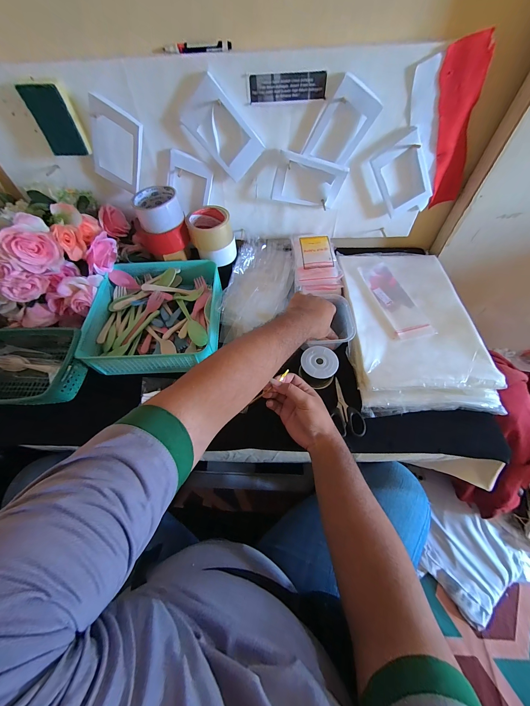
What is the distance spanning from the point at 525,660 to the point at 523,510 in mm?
363

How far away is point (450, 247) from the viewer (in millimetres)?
652

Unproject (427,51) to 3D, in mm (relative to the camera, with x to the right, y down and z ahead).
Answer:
(257, -479, 410)

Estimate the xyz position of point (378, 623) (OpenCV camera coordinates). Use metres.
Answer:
(0.116, 0.276, 0.263)

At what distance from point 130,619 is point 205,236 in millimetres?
579

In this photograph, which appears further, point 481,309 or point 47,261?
point 481,309

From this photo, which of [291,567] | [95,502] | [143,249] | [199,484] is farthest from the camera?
[199,484]

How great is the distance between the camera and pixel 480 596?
0.72m

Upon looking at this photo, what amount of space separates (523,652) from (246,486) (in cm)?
83.3

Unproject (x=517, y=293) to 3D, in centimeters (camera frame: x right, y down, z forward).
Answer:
(87.8, -20.9, 89.8)

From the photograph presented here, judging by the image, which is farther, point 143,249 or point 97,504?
point 143,249

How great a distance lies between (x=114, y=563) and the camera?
19.0 centimetres

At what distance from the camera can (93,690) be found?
0.472ft

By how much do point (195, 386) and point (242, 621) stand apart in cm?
24.5

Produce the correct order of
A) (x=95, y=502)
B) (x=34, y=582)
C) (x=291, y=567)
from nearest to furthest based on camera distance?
(x=34, y=582) → (x=95, y=502) → (x=291, y=567)

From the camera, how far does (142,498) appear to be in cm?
21.5

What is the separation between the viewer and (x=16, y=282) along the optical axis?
463 mm

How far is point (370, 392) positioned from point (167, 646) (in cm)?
40.2

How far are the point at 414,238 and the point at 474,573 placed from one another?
3.094 ft

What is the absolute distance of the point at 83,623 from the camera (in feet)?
0.57

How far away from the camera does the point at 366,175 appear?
54.4 cm

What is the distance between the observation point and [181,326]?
21.07 inches

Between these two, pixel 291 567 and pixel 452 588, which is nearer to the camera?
pixel 291 567
